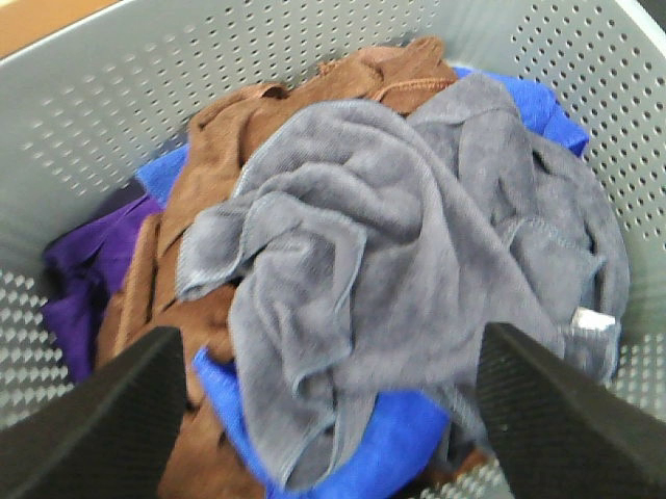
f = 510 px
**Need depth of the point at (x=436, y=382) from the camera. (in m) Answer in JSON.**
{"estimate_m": 0.257}

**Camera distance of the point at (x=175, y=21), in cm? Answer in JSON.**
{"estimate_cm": 23.3}

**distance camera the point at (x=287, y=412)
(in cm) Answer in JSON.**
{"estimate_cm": 24.9}

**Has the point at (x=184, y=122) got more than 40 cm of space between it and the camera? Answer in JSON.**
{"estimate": false}

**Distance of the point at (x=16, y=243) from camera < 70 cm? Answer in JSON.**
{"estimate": true}

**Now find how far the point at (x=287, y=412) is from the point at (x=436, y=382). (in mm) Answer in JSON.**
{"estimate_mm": 75}

